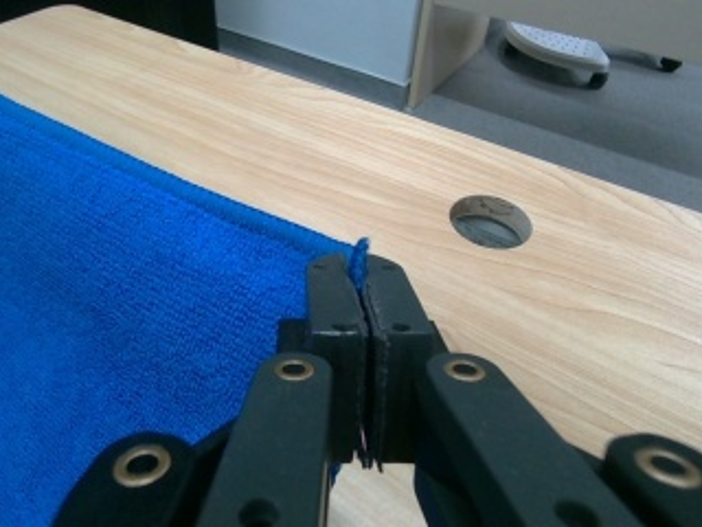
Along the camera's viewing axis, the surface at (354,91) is 157 cm out.
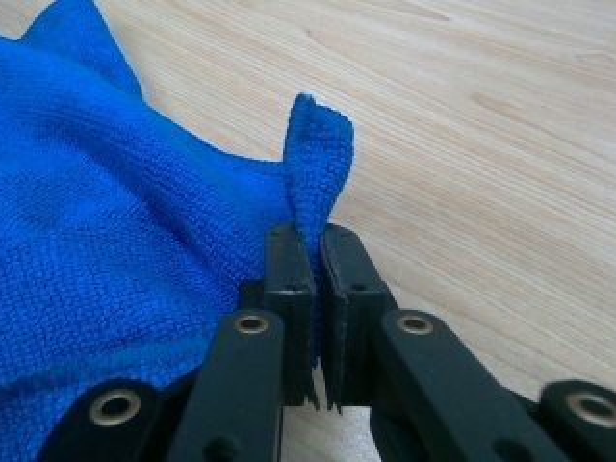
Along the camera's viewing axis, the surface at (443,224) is 15 cm out.
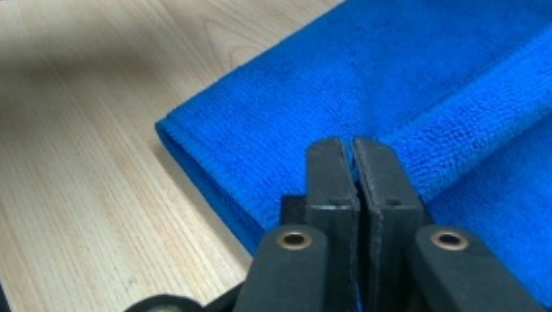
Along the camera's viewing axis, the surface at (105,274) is 15 cm out.
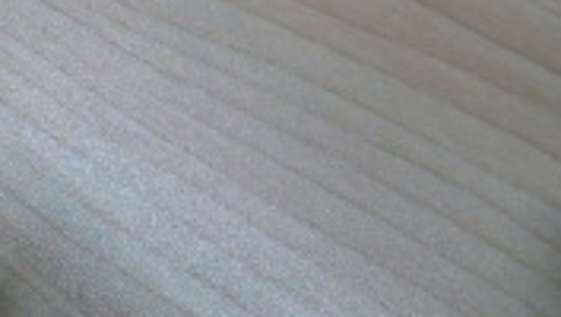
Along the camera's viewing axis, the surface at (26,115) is 11 cm out.
